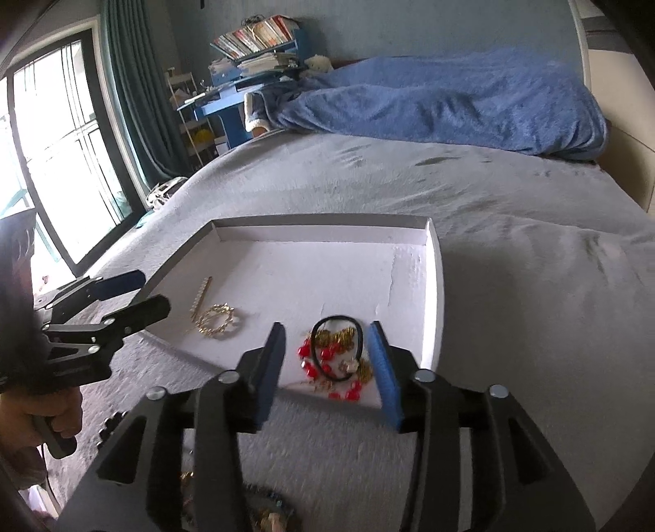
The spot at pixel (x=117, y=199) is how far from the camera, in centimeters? 150.3 centimeters.
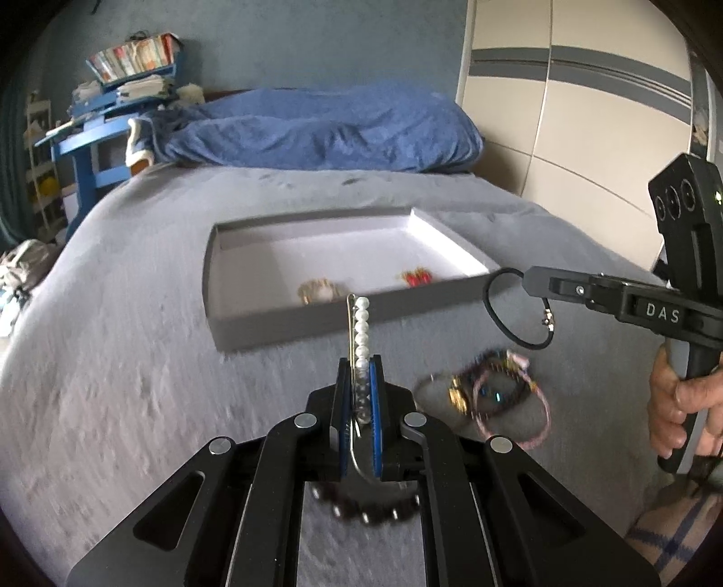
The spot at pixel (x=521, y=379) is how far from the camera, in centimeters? 19.6 centimeters.
